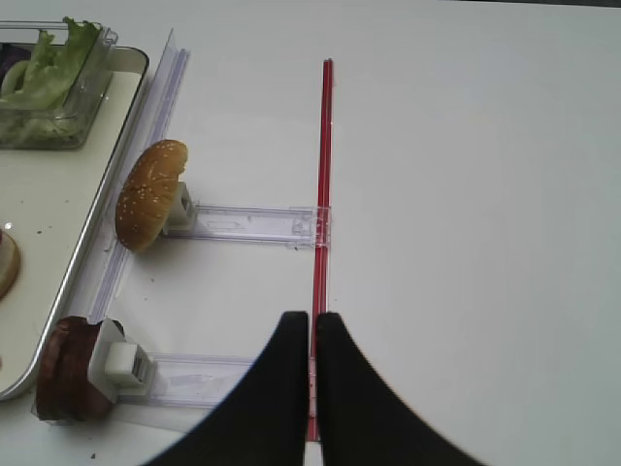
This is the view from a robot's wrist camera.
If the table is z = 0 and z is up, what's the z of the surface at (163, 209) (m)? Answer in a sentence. Its height is 0.066 m.
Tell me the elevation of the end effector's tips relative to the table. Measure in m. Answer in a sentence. The drop is 0.220 m.
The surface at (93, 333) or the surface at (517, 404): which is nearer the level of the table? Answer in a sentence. It's the surface at (517, 404).
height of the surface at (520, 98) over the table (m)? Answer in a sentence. It's 0.000 m up.
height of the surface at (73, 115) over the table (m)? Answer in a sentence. Its height is 0.031 m.
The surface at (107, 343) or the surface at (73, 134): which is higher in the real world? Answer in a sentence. The surface at (107, 343) is higher.
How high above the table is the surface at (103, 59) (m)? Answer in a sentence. It's 0.036 m up.
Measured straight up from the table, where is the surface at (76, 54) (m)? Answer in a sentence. Its height is 0.052 m.
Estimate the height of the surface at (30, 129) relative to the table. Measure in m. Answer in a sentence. It's 0.024 m up.
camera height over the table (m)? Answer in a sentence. It's 0.336 m up.
